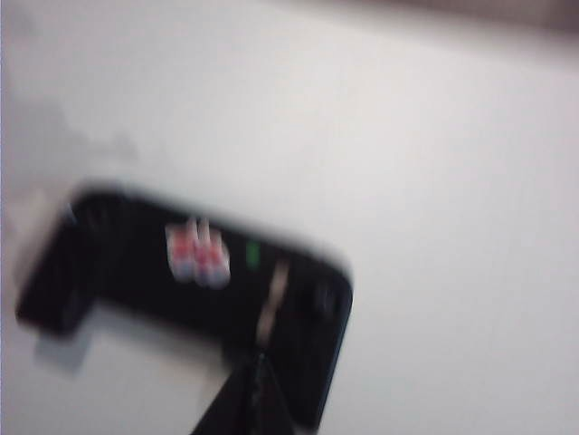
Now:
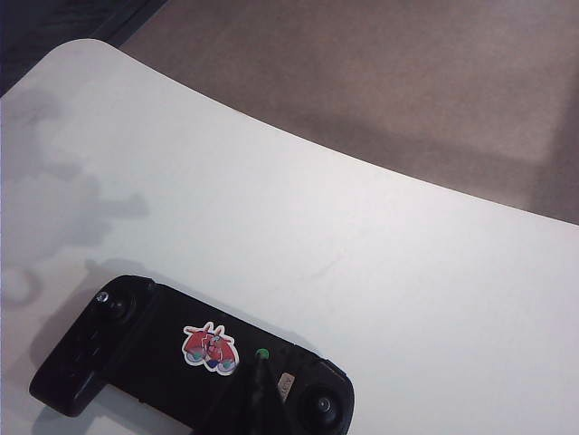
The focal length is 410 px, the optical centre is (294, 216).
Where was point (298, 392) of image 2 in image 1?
[294, 287]
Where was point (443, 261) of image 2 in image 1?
[444, 134]
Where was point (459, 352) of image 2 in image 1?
[462, 229]
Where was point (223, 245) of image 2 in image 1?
[198, 143]
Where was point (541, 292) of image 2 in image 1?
[552, 156]
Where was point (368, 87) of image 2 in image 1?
out of view
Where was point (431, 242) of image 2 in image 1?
[431, 114]
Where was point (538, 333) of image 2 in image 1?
[548, 200]
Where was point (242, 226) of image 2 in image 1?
[217, 119]
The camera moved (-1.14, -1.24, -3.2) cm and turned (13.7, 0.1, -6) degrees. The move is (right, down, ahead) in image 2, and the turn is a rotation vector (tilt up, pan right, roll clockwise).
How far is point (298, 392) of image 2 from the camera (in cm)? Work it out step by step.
Match in image 1: (294, 287)
Lens distortion: small
Without the rotation = (294, 287) rotated by (-13.7, -0.1, 6) degrees = (280, 394)
Shift in x = 280 - 298 = -18 px
Pixels from centre = 280 - 294 = -14 px
Depth = (focal length * move right - pixels from centre * move ahead) / shift = (410 * (-1.14) - (-14) * (-3.2)) / (-18) = (-467.4 - 44.8) / (-18) = -512.2 / (-18) = 28.5 cm
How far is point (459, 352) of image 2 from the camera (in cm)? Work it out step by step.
Match in image 1: (462, 229)
Lens distortion: small
Without the rotation = (462, 229) rotated by (-13.7, -0.1, 6) degrees = (461, 348)
Shift in y = 348 - 352 = -4 px, too small to triangulate
Depth ~ 32.2 cm
